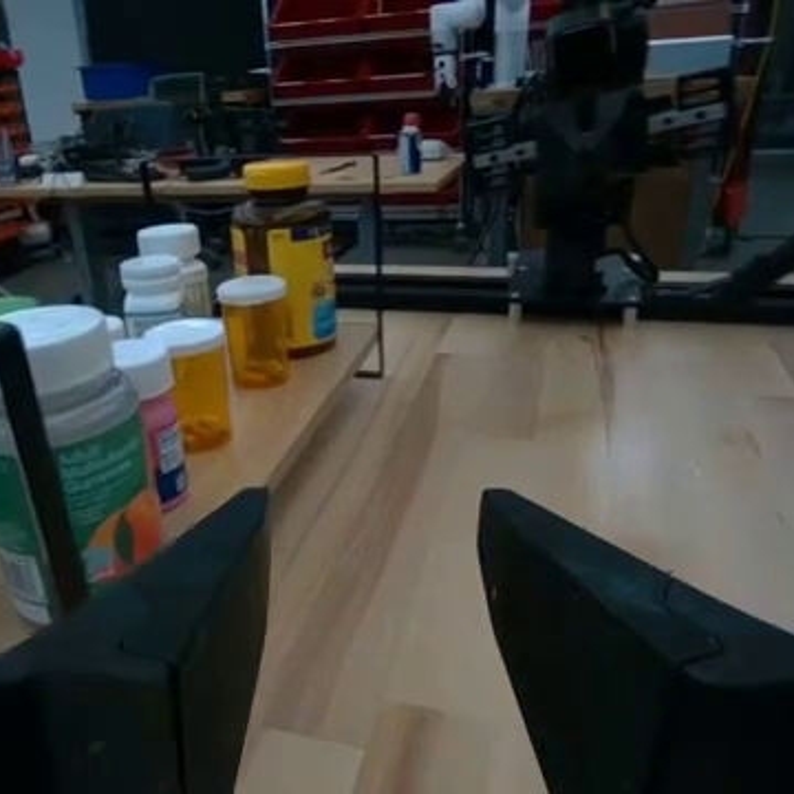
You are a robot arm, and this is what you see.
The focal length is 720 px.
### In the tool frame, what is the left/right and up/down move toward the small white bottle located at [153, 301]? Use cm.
Left: 12.2 cm and down: 4.0 cm.

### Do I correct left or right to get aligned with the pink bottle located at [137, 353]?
Left.

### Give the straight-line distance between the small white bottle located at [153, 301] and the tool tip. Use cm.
38.6 cm.

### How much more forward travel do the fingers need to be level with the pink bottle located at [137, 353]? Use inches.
8.7 in.

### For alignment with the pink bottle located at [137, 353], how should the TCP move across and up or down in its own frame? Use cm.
Left: 9.6 cm and down: 3.5 cm.

